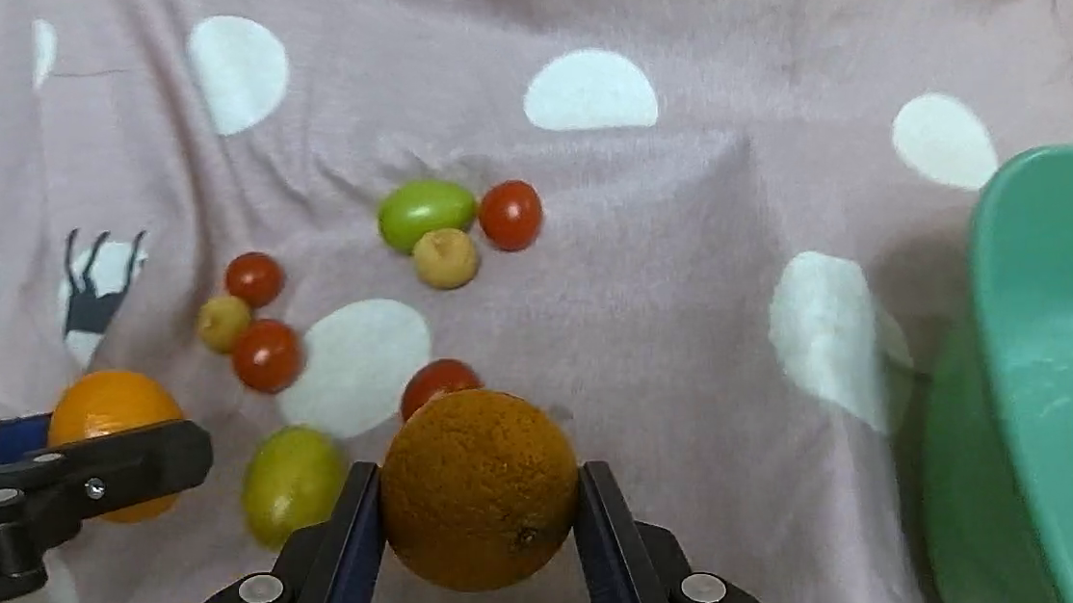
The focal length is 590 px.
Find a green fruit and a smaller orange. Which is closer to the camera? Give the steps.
Green fruit: pixel (418, 209), depth ≈ 25.8 cm
Smaller orange: pixel (108, 401), depth ≈ 13.9 cm
Compare the depths: 13.9 < 25.8
Answer: smaller orange
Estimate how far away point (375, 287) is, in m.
0.27
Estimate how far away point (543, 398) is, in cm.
20.6
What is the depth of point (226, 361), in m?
0.26
